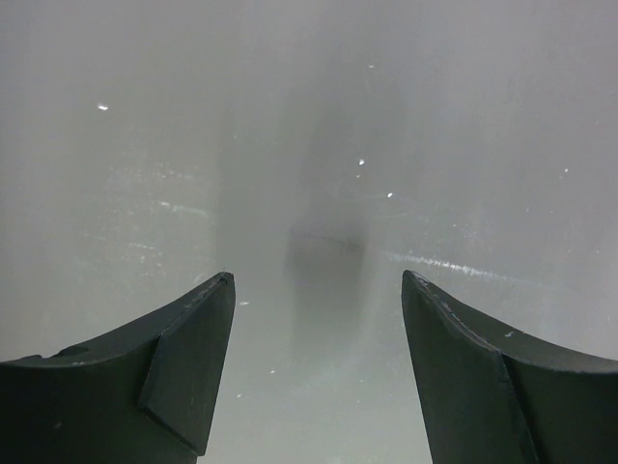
Question: whats closer to the camera point <156, 48> or point <479, 450>
Answer: point <479, 450>

Question: Estimate the distance that separates point <166, 126> and point <526, 243>. (Unit: mm) Just the number.
Answer: 189

Question: Find the real distance, not the image one, between point <156, 48> and point <361, 242>. (Unit: mm) Just the number.
Answer: 137

Question: What is the depth value of point <522, 136>? (Unit: mm) Just the number.
Answer: 182

Question: distance from camera to point <526, 243>? (Unit: mm) Just the number.
Answer: 189

Question: Please determine how far apart point <400, 385> and point <522, 136> are. (Unit: mm) Just the number.
Answer: 140

Question: Estimate the distance from the camera to point <361, 242>. (Unit: mm) Just the number.
Answer: 190

